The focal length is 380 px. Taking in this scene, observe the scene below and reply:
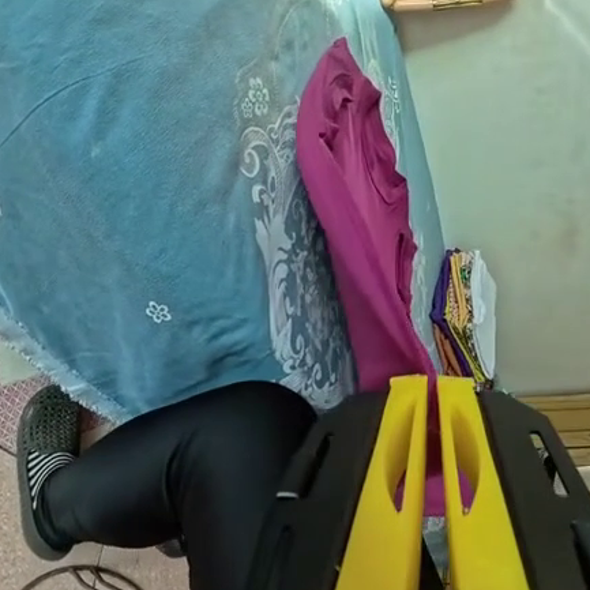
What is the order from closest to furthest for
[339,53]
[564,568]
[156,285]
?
[564,568]
[156,285]
[339,53]

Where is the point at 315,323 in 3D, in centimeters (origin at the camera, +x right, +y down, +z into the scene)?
(2.6, 3.7, 51.4)

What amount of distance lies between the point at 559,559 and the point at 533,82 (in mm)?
1456

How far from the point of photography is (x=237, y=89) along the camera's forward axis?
412mm

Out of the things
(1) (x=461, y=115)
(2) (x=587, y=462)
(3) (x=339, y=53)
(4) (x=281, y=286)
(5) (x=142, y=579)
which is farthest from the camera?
(2) (x=587, y=462)

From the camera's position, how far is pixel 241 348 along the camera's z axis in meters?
0.422

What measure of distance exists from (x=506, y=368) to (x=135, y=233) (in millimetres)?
2313

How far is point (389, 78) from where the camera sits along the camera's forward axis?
0.994 meters

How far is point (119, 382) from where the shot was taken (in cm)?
52.0

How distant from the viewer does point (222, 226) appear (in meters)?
0.376

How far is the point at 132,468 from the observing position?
394mm

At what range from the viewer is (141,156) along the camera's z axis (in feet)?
0.985

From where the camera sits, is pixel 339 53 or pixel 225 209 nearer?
pixel 225 209

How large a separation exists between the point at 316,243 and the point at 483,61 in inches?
40.93

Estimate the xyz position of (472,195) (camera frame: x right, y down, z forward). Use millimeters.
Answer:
(670, -427, 1418)

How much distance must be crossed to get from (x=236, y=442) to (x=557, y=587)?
33.0 cm

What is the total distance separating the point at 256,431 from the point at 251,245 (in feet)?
0.602

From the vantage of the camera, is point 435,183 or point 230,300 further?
point 435,183

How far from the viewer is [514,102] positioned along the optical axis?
1122mm

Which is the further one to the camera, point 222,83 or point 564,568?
point 222,83

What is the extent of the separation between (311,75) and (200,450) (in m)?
0.551

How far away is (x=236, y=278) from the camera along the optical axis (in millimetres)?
384

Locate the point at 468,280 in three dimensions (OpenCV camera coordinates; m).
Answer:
(0.630, -0.075, 1.333)
